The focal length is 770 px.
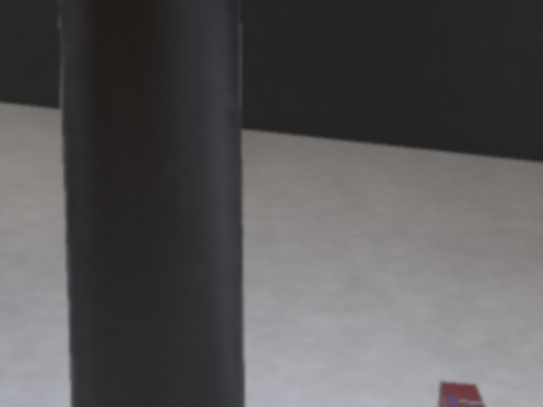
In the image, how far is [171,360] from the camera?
295 mm

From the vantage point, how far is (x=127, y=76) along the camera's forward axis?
273 mm

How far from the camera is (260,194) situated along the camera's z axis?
261.2cm

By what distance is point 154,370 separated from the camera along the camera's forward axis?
294mm

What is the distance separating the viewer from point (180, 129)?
280mm

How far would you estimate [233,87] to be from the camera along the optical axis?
0.977ft

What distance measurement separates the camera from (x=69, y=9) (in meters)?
0.281

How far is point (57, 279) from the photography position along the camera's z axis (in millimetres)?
1705

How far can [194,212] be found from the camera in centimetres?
28.9
